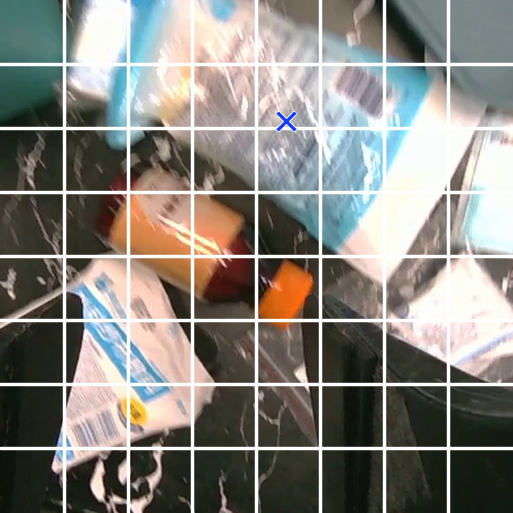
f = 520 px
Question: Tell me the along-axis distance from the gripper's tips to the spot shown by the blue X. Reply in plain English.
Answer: That'd be 10.2 centimeters.

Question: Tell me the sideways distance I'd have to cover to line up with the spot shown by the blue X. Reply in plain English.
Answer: It's 3.9 centimeters right.

